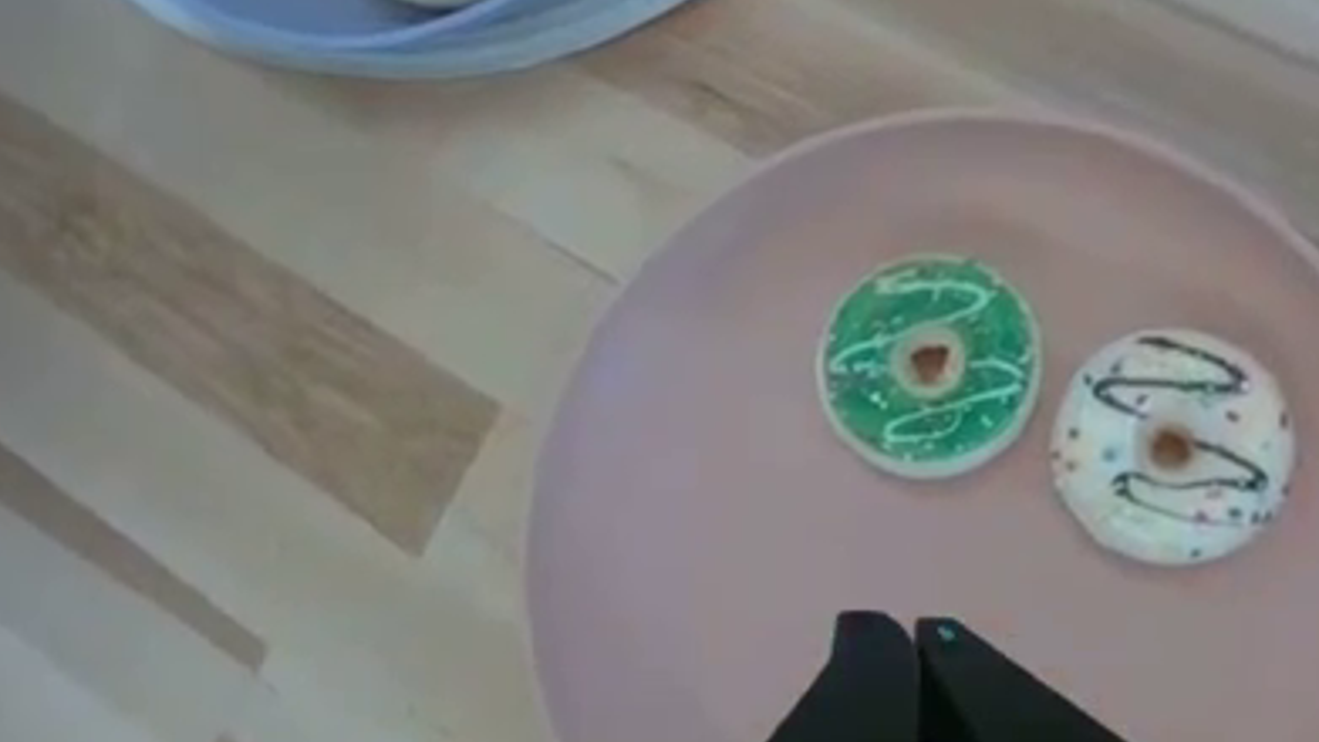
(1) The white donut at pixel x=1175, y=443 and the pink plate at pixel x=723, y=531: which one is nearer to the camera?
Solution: The white donut
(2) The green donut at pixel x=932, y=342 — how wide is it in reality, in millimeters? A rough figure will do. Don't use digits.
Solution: Forty-eight millimetres
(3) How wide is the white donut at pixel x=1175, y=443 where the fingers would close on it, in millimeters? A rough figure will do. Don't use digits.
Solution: Forty-eight millimetres
